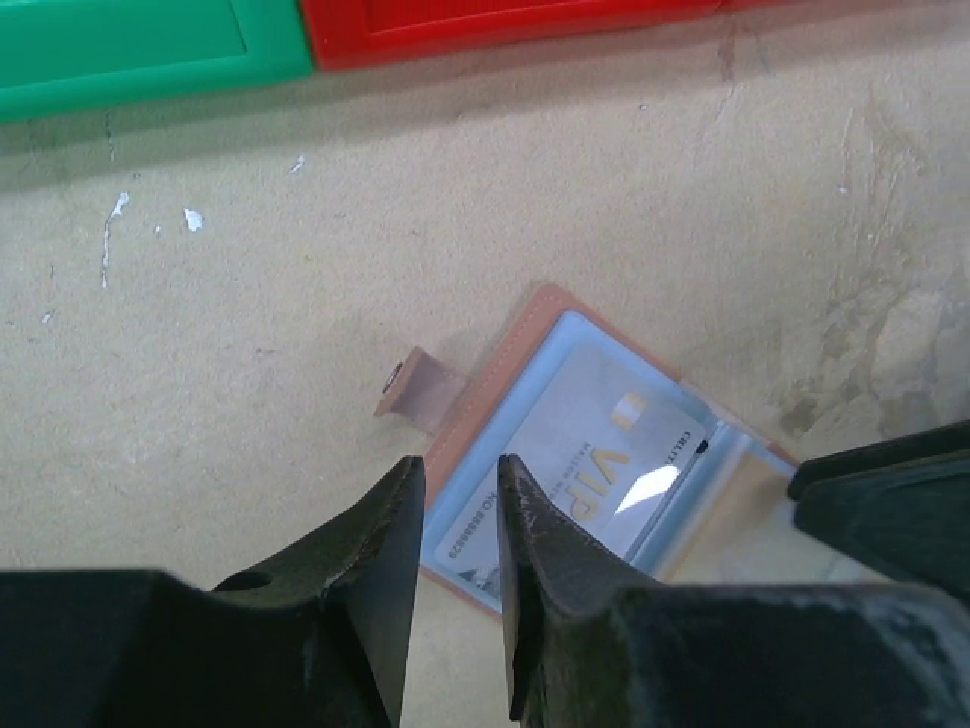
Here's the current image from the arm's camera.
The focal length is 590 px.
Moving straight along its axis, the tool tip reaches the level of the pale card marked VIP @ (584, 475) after 0.023 m.
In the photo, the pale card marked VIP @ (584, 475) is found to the right of the gripper.
